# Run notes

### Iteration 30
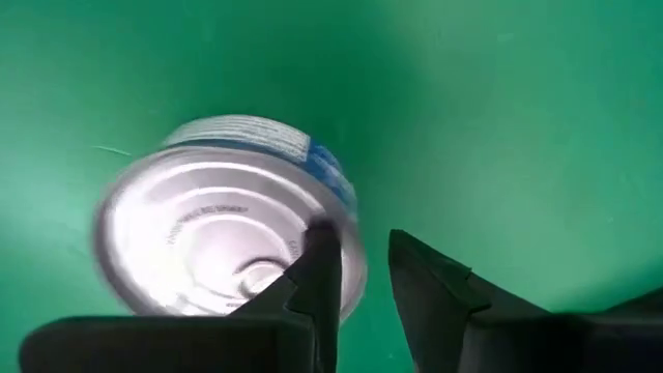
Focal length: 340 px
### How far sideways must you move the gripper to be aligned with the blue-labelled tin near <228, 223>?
4.5 centimeters left


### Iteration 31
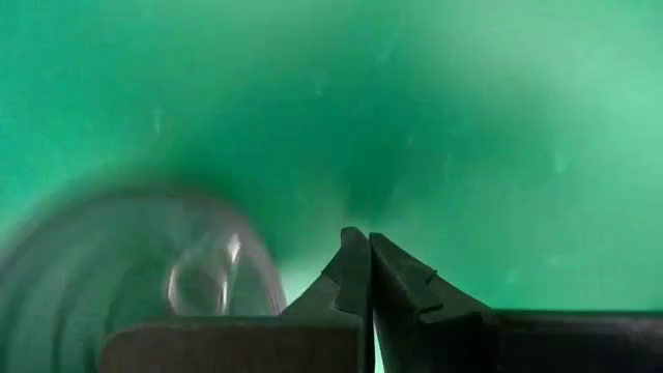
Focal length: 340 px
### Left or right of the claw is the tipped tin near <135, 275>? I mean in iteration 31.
Left

